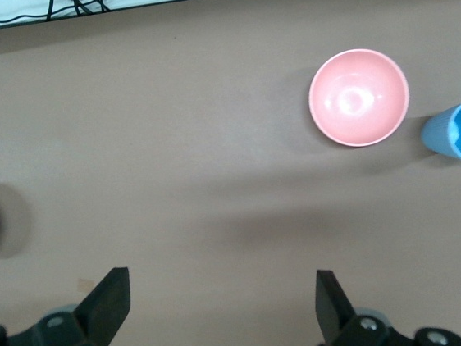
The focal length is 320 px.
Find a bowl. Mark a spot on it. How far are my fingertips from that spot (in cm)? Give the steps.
Where the fingertips would meet: at (225, 276), depth ≈ 16.4 cm
Bowl: at (358, 100), depth ≈ 48.2 cm
Ahead = object depth - fingertip depth = 48.2 - 16.4 = 31.8 cm
Right of the fingertips ≈ 18.0 cm
Down from the fingertips ≈ -15.2 cm
Total distance = √(ahead² + right² + down²) = √(31.8² + 18.0² + (-15.2)²) = 39.6 cm
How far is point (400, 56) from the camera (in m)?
0.487
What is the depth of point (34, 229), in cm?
55.4
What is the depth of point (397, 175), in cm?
49.5
